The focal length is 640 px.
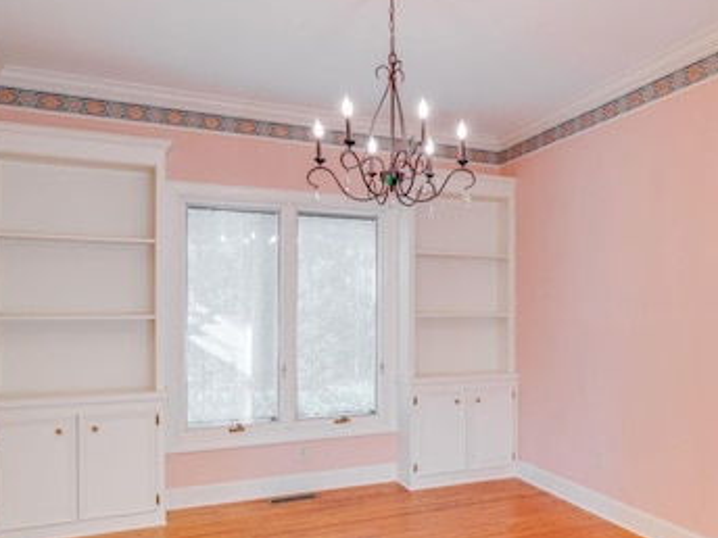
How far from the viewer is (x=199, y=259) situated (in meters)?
4.69

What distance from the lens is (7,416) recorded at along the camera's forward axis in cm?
385

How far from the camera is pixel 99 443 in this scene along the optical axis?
4004 millimetres

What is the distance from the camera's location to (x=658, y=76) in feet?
11.6

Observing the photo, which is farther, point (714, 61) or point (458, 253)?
point (458, 253)

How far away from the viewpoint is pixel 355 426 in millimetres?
4854

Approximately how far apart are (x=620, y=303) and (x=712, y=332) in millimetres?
744

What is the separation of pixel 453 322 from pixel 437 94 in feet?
5.93

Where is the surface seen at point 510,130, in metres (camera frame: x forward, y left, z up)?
(4.96, -1.19, 1.07)

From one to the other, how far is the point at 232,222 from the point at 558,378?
259 centimetres

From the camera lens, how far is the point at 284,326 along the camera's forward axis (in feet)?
15.6

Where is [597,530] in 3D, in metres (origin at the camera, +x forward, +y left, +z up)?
(3.62, -1.46, -1.60)

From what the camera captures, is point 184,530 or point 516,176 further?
point 516,176

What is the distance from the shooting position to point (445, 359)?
507 centimetres

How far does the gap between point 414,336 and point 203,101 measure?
7.12 feet

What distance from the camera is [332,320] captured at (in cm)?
493

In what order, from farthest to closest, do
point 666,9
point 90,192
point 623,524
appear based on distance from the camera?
point 90,192 → point 623,524 → point 666,9

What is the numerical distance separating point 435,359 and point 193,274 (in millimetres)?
1902

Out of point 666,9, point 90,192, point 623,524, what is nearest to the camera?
point 666,9

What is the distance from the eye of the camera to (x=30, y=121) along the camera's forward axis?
4.33 m

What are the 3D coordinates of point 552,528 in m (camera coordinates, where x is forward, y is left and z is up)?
(3.69, -1.19, -1.61)

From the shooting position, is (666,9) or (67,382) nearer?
(666,9)

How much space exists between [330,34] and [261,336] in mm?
2213
